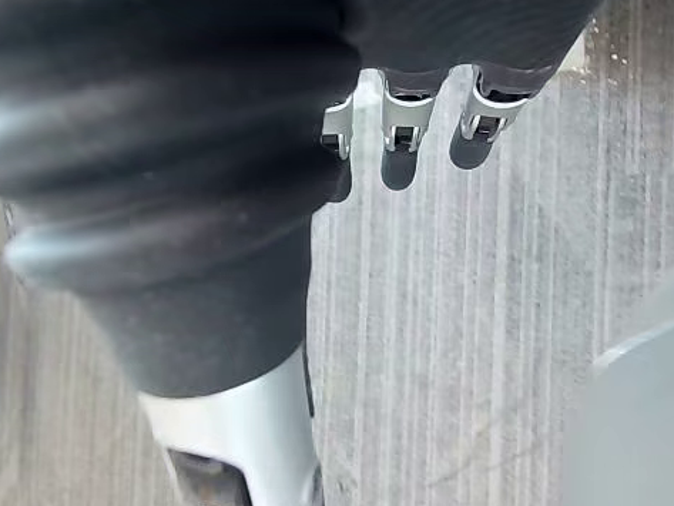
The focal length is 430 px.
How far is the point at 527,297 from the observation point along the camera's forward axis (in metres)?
0.583

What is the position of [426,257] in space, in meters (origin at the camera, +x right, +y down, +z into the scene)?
(0.131, 0.007, 0.643)

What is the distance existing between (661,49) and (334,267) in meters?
0.494

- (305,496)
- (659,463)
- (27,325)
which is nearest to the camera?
(305,496)

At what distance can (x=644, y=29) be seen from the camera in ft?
1.774

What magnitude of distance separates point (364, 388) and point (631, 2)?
613 millimetres

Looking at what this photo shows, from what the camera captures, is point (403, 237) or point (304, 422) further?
point (403, 237)

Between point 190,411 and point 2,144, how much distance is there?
45mm

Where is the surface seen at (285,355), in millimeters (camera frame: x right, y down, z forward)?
(-9, 17, 70)

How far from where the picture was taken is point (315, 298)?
0.722 m

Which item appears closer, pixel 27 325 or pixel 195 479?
pixel 195 479

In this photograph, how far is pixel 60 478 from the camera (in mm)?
962

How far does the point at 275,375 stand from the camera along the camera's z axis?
0.220ft

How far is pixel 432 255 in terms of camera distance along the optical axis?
63.9 centimetres

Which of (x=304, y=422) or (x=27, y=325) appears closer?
(x=304, y=422)

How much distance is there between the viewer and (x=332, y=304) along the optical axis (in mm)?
708

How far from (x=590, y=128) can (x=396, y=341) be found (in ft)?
1.228

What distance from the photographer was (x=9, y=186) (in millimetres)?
51

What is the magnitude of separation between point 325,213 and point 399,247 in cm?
14.1

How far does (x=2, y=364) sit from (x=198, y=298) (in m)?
1.401

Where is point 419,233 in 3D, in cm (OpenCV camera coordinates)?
(12.1, -2.9, 64.9)

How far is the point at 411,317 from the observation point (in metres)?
0.650

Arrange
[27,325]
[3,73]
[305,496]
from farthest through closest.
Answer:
[27,325] > [305,496] > [3,73]
